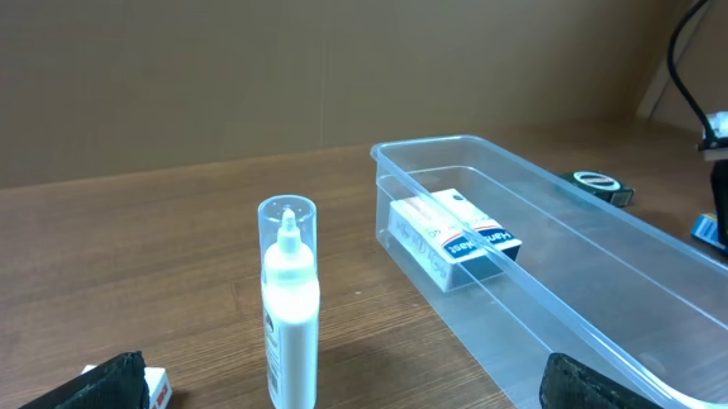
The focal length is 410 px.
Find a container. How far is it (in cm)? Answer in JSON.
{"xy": [612, 296], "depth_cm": 32.8}
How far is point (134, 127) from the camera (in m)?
0.523
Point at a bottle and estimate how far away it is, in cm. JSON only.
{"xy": [288, 215], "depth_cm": 20.1}
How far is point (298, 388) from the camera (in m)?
0.238
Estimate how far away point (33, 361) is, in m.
0.287
